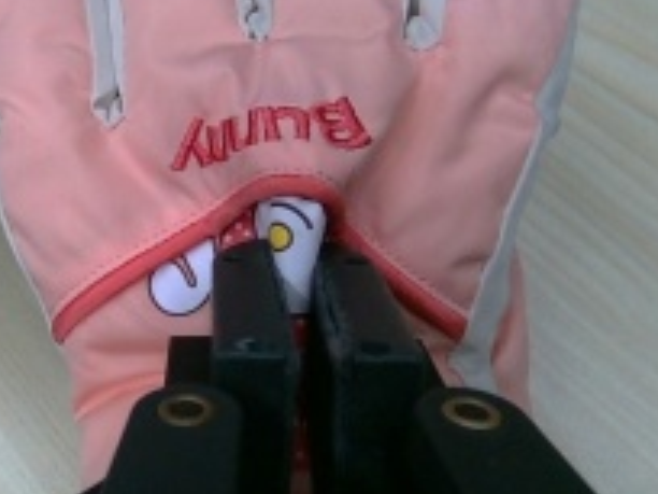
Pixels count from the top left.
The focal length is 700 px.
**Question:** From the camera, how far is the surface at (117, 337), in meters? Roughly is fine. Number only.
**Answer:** 0.10

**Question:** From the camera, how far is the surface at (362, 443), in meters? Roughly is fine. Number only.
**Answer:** 0.08

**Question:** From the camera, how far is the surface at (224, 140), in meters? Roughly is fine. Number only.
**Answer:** 0.10

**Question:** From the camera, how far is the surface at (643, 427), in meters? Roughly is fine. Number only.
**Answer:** 0.20

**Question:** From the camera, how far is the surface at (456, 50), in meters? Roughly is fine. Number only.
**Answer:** 0.11

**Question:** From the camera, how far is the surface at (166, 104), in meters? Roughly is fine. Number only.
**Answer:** 0.11

